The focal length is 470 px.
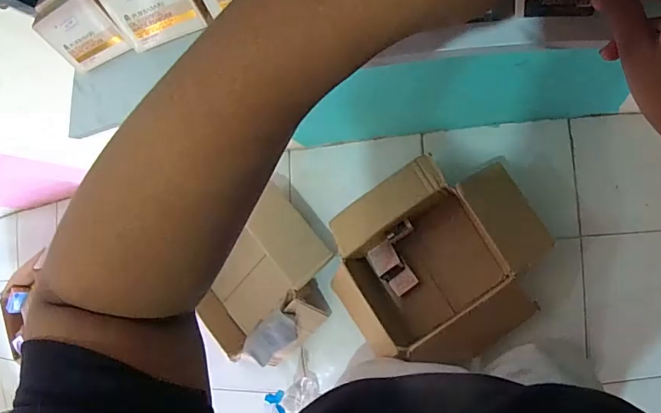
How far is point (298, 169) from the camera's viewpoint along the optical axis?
3.480 feet

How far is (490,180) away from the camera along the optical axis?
0.828 meters

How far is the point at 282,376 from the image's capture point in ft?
3.205

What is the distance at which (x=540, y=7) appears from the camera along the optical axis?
0.261 meters

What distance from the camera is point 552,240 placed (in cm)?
80.8

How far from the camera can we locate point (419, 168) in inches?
34.76

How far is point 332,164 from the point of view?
3.344 ft

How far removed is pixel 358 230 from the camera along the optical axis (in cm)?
90.1
